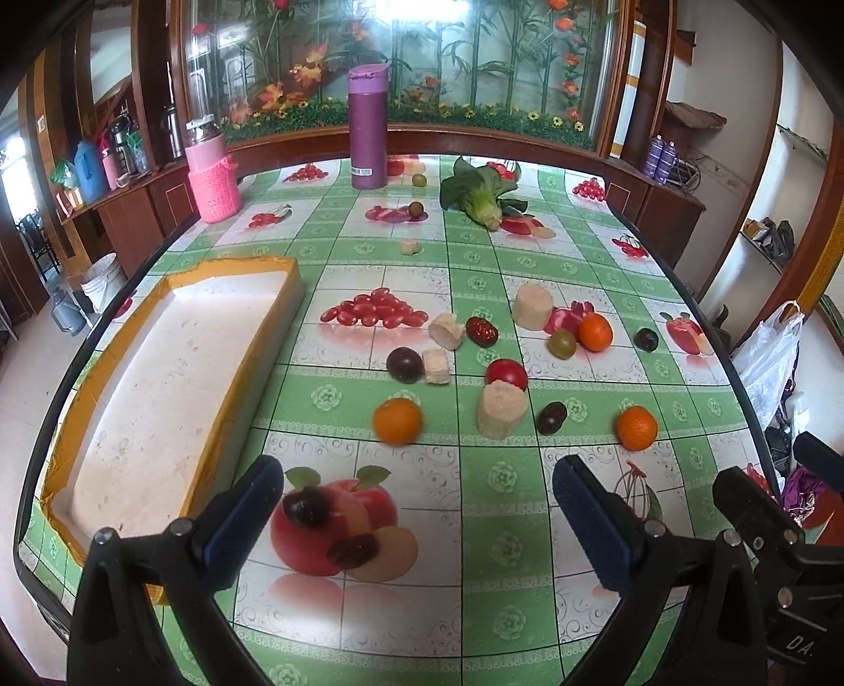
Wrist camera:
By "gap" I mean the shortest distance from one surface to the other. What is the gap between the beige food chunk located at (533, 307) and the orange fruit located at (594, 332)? 2.9 centimeters
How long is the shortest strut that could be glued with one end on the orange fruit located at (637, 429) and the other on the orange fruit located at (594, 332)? 7.3 centimeters
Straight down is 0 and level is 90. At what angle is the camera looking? 42 degrees
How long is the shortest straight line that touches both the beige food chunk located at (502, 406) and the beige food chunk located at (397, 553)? 8.0 centimeters
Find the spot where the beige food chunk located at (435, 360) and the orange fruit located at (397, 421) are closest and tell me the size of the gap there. 2.9 centimeters
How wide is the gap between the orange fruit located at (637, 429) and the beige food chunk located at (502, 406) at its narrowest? 7.8 centimeters
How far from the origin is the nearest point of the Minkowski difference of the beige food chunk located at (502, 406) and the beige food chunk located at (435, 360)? 3.2 centimeters
